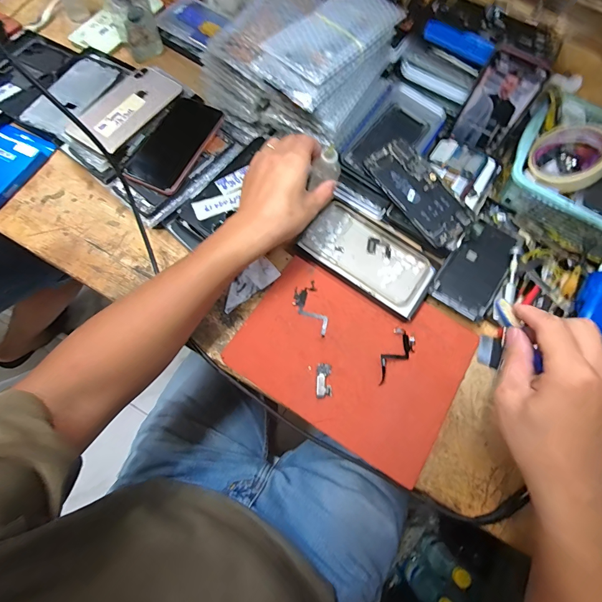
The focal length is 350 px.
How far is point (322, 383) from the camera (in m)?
0.402
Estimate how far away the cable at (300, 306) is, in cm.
43.9
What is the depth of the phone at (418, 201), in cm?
46.8
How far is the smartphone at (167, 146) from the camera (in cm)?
48.3
